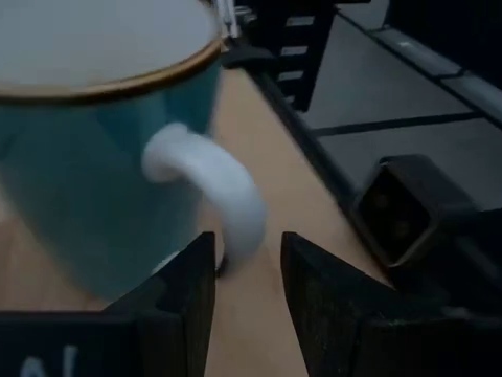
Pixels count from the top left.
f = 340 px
gripper lateral delta to the green mug located at column 51, row 97: left: 5.3 centimetres
the white handle located at column 182, row 153 relative offset (hand frame): left: 2.2 centimetres, up: 3.3 centimetres, back: 0.2 centimetres
required vertical TCP shift to the green mug located at column 51, row 97, wrist frame: up: 4.9 centimetres
